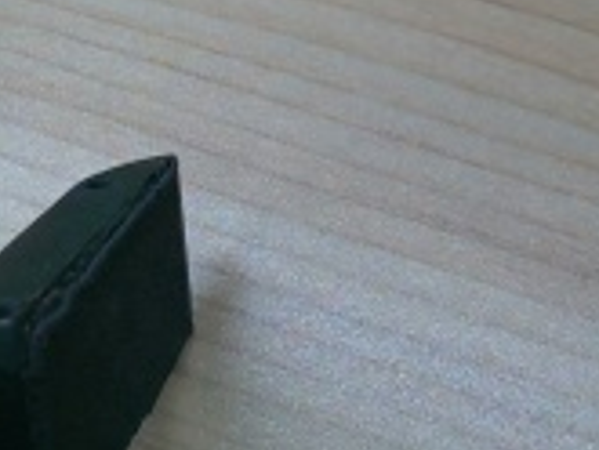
### depth of point (41, 244)
Answer in a sentence.
The distance from the camera to point (41, 244) is 0.075m.

### When you look at this photo, can you tell me which of the two, point (143, 172) or point (78, 114), is positioned farther away from the camera that took it? Answer in a sentence.
Between point (143, 172) and point (78, 114), the one lying at greater depth is point (78, 114).

### Find the depth of point (491, 146). Answer in a sentence.
The distance from the camera to point (491, 146) is 0.112m.

### How far away does point (165, 255) sit from the point where this was shot? Answer in a sentence.
The camera sees point (165, 255) at a depth of 0.087m.

### Does point (49, 41) lie beyond 0.3m of the camera? (yes/no)
No

### Give the depth of point (103, 241) relative to the camera. Answer in a sentence.
Seen from the camera, point (103, 241) lies at a depth of 0.075m.

